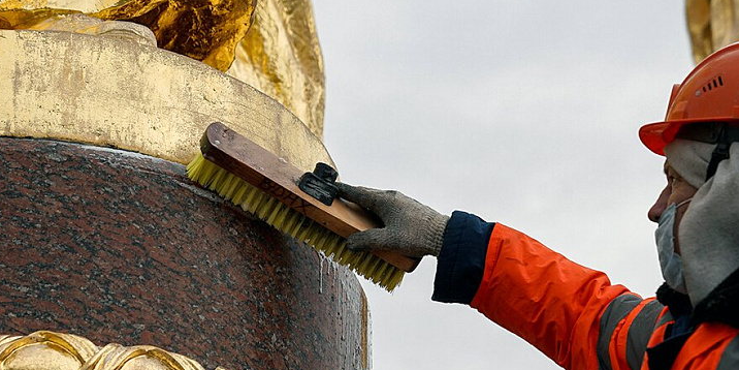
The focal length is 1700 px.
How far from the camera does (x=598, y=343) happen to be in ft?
10.6

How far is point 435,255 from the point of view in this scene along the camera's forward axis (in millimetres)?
3349

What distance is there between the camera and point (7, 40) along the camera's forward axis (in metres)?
3.22

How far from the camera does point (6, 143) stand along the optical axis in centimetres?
312

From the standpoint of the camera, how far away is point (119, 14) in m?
3.67

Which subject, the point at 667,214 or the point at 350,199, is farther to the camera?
the point at 350,199

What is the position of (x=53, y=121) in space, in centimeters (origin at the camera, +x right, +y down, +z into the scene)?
(-59, -12, 317)

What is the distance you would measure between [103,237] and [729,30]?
10.5 m

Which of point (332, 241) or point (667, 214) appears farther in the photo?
point (332, 241)

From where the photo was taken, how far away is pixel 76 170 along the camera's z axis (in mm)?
3120

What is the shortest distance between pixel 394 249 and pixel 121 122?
585 mm

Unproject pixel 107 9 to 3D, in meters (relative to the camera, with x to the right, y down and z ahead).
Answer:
(-0.56, -0.37, 3.63)

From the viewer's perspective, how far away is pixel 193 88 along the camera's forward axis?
3.34 metres

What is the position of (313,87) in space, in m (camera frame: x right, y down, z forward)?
(-0.16, -0.27, 4.77)

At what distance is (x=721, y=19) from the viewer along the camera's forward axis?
13.1 m

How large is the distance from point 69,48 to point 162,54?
191 mm

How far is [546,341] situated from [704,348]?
2.45 feet

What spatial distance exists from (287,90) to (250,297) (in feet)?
4.95

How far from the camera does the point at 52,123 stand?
125 inches

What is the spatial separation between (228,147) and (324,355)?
0.46 meters
